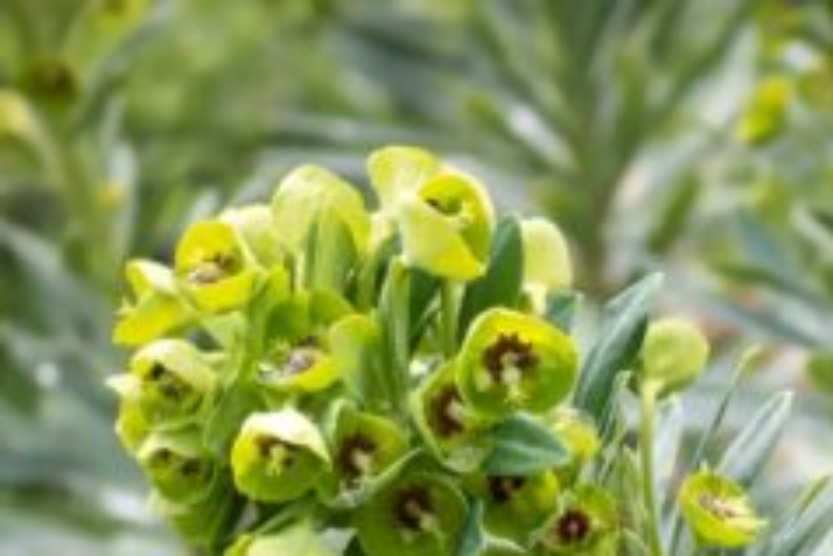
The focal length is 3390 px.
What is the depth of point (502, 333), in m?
0.528
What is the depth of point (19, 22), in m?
0.791
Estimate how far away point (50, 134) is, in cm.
80.8
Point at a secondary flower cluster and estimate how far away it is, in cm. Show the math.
Position in the image: (379, 400)
Edges: (127, 281), (617, 519)
Span in pixels = sqrt((617 - 127)**2 + (519 - 281)**2) = 545 px
Actual span ~ 8.6 cm
Depth = focal length * actual span / span in pixels = 3390 * 8.6 / 545 = 53.5 cm
